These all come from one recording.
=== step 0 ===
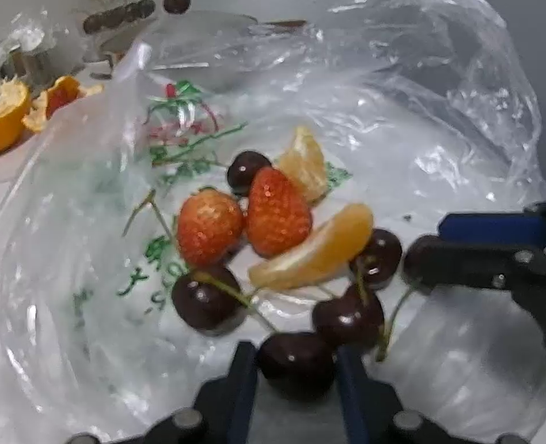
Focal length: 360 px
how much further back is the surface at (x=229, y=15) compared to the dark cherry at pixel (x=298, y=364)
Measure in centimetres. 25.4 cm.
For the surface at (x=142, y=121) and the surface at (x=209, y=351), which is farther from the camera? The surface at (x=142, y=121).
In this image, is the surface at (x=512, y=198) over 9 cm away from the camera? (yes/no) Yes.
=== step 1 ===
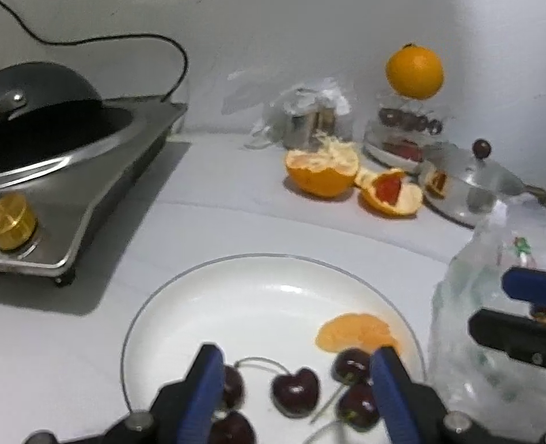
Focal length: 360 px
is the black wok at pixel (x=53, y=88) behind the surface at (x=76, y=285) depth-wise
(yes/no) Yes.
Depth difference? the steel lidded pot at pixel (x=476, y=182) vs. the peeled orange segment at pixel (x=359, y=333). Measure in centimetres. 20.6 cm.
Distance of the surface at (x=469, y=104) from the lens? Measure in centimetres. 66.0 cm.
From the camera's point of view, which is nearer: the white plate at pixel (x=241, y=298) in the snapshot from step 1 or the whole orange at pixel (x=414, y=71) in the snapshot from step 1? The white plate.
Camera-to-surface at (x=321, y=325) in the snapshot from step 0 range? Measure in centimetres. 12.6 cm.
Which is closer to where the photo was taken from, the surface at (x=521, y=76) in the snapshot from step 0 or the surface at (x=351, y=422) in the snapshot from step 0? The surface at (x=351, y=422) in the snapshot from step 0.
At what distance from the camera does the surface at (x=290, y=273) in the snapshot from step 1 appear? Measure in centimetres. 26.9 cm.
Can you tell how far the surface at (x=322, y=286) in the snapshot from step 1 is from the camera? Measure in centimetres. 26.2 cm.
